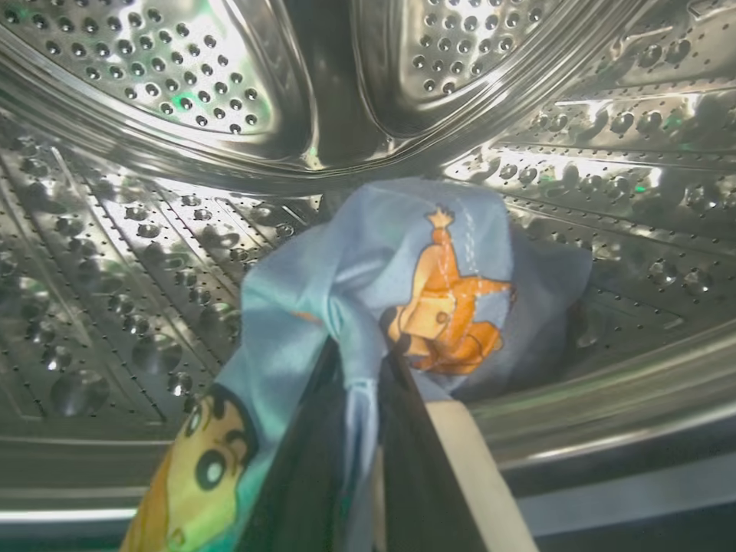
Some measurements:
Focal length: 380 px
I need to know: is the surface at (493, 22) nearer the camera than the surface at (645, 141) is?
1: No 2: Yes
1
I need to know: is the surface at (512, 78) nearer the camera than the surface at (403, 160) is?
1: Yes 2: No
1
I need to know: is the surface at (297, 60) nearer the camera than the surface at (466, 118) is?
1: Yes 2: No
1
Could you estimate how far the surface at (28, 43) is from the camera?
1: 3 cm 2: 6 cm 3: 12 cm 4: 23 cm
4
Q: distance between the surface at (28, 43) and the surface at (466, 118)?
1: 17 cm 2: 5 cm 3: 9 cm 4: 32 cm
4
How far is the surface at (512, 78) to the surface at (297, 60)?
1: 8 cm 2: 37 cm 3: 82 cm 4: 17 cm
4
